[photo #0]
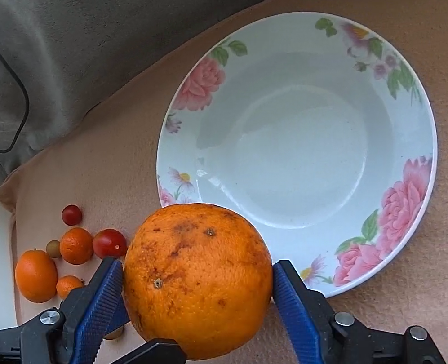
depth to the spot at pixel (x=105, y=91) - 25.2cm
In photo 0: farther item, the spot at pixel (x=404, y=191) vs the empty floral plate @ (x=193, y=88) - the empty floral plate @ (x=193, y=88)
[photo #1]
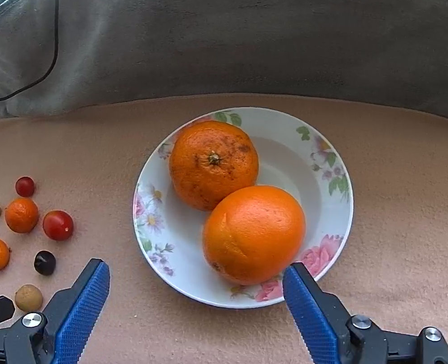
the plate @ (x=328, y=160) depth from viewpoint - 22.2cm
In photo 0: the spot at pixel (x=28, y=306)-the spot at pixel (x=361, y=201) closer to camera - the spot at pixel (x=361, y=201)
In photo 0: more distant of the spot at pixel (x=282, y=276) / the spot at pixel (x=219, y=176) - the spot at pixel (x=219, y=176)
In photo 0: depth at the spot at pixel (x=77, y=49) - 18.3cm
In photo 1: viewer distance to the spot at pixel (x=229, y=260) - 16.0cm
